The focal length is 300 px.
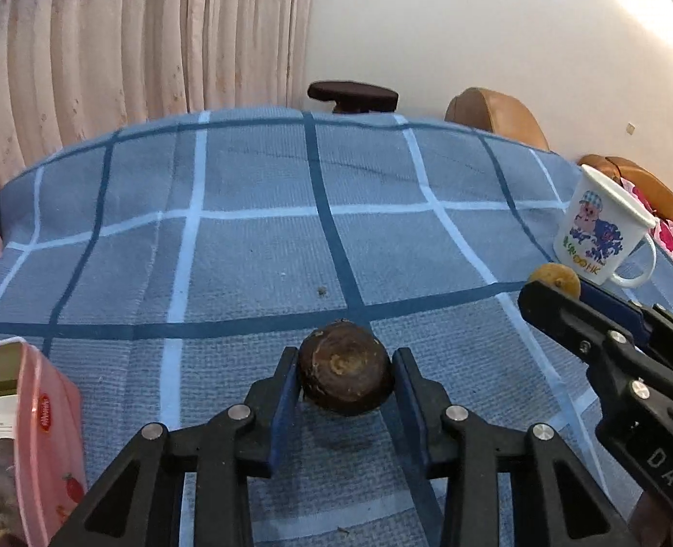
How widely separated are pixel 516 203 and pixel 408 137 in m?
0.141

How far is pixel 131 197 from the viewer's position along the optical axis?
213 mm

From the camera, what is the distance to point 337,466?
108mm

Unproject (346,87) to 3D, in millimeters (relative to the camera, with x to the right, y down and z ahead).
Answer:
(61, -1261, 1734)

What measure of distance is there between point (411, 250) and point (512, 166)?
20.8 centimetres

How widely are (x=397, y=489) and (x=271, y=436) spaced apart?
0.072 m

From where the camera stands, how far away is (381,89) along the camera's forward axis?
1793 millimetres

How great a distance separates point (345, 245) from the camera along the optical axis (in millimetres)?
211

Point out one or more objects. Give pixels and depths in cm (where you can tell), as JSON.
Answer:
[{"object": "table", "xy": [255, 246], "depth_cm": 19.8}, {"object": "pink tin", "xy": [48, 434]}, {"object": "dark brown fruit", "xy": [344, 374], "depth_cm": 10.2}]

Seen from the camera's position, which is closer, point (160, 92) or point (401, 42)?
point (160, 92)

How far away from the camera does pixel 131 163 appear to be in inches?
8.60

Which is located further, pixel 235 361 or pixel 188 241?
pixel 188 241

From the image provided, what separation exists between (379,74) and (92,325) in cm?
246.8

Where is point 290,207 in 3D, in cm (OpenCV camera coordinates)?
(-3.7, -5.2, 23.3)

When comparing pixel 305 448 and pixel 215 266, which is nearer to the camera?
pixel 305 448

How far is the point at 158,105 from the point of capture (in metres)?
0.947

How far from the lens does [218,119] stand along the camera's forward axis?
9.61 inches

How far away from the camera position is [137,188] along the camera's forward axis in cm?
21.6
